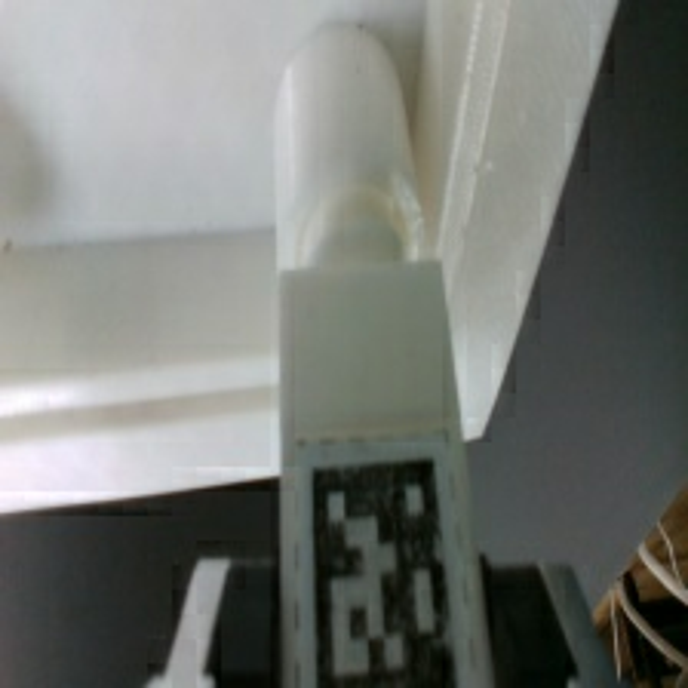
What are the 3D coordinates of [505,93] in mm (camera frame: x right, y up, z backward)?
(30, 27, -94)

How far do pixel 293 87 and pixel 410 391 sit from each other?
0.181ft

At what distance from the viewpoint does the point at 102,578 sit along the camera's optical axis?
223 millimetres

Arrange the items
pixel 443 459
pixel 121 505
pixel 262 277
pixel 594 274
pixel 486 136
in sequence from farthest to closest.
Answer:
1. pixel 121 505
2. pixel 594 274
3. pixel 262 277
4. pixel 486 136
5. pixel 443 459

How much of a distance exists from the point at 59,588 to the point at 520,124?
0.226m

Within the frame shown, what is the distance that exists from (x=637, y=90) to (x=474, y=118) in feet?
0.213

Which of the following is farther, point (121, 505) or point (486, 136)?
point (121, 505)

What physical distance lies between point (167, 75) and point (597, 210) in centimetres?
12.5

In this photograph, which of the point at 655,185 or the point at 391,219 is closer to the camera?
the point at 391,219

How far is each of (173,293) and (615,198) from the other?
0.131 meters

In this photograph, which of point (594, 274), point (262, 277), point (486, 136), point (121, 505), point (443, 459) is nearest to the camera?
point (443, 459)

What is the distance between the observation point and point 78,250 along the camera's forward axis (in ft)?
0.424

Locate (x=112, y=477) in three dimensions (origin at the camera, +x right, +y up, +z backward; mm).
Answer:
(-64, -21, -131)

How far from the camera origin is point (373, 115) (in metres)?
0.103

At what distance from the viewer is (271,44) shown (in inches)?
4.36

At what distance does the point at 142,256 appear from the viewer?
0.130 m

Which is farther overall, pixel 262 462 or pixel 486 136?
pixel 262 462

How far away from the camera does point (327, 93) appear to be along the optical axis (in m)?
0.105

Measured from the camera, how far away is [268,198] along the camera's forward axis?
0.430 ft

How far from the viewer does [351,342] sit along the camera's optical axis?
7.8cm

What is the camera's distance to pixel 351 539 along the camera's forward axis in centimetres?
7.2

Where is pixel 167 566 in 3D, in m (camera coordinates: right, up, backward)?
(-0.084, -0.059, -0.226)

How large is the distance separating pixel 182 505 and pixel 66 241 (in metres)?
0.091
